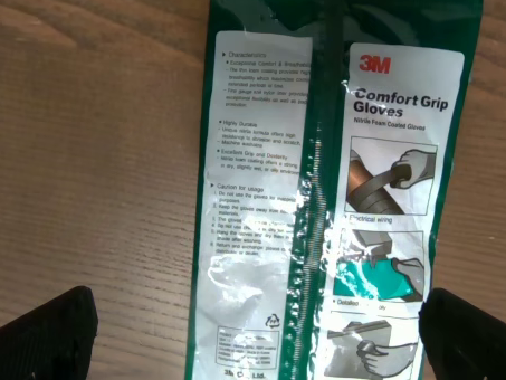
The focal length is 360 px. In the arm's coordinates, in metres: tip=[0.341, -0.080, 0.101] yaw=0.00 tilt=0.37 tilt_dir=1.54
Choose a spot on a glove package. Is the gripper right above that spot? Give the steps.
Glove package: pixel (340, 53)
Where the gripper would land: (250, 228)
Error right in the image: about 0.044 m
Error up in the image: about 0.091 m
Image right, in the arm's axes = (cos(yaw), sin(yaw)) = (cos(0.00), sin(0.00)) = (1.000, 0.000)
Image up, in the arm's axes = (-sin(yaw), cos(yaw)) = (0.000, 1.000)
Move = error right * image right + error up * image up = 0.044 * (1.000, 0.000) + 0.091 * (0.000, 1.000) = (0.044, 0.091) m
Target = tip + move = (0.341, -0.080) + (0.044, 0.091) = (0.385, 0.011) m
Distance to move = sqrt(0.044^2 + 0.091^2) = 0.101 m
Lined up (within 0.02 m)? 0.101 >= 0.02, so no
